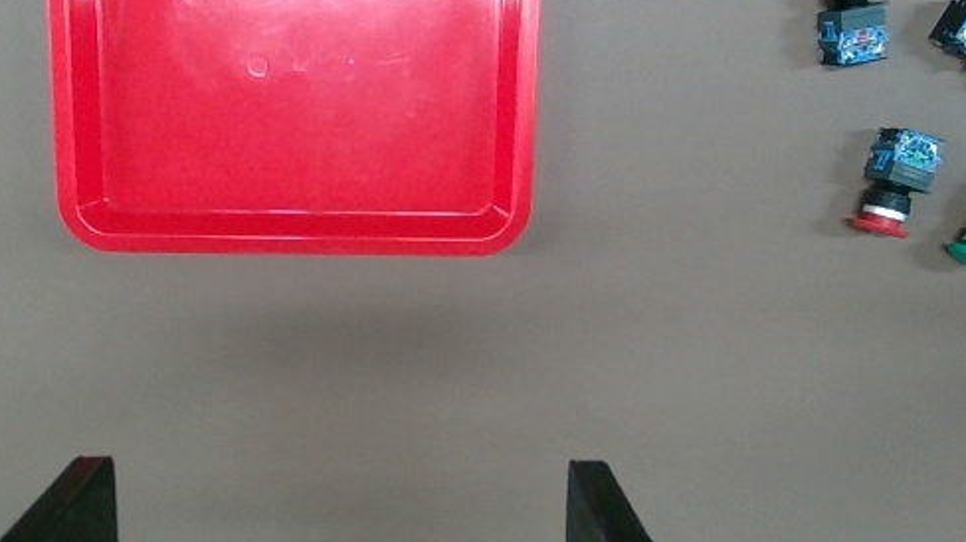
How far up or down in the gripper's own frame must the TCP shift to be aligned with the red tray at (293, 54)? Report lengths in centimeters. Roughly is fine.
Up 12 cm
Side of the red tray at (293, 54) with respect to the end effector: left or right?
Left
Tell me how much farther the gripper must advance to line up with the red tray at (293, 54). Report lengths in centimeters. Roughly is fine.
About 40 cm
